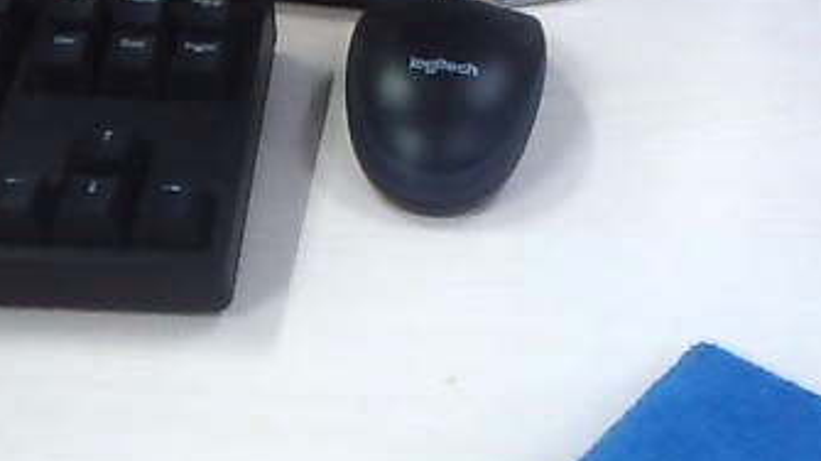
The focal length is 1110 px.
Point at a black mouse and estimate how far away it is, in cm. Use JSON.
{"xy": [442, 99], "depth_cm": 31.8}
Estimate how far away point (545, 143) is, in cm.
35.7
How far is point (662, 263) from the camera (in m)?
0.314
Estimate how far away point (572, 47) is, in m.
0.404
